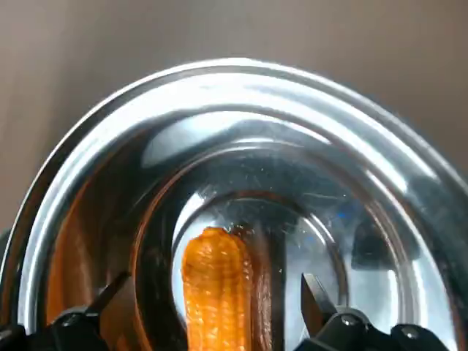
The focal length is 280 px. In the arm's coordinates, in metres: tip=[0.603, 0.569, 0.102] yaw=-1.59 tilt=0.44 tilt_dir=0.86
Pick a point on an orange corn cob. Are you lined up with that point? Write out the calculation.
Orange corn cob: at (217, 281)
Going straight down, the gripper lands at: (227, 272)
Error right in the image ≈ -0.007 m
Error up in the image ≈ -0.006 m
Image right, in the arm's axes = (cos(yaw), sin(yaw)) = (cos(-1.59), sin(-1.59)) = (-0.019, -1.000)
Image up, in the arm's axes = (-sin(yaw), cos(yaw)) = (1.000, -0.019)
Move = error right * image right + error up * image up = -0.007 * (-0.019, -1.000) + (-0.006) * (1.000, -0.019) = (-0.006, 0.007) m
Target = tip + move = (0.603, 0.569) + (-0.006, 0.007) = (0.597, 0.576) m
Distance to move = sqrt((-0.006)^2 + 0.007^2) = 0.009 m
Lined up (within 0.02 m)? 0.009 < 0.02, so yes
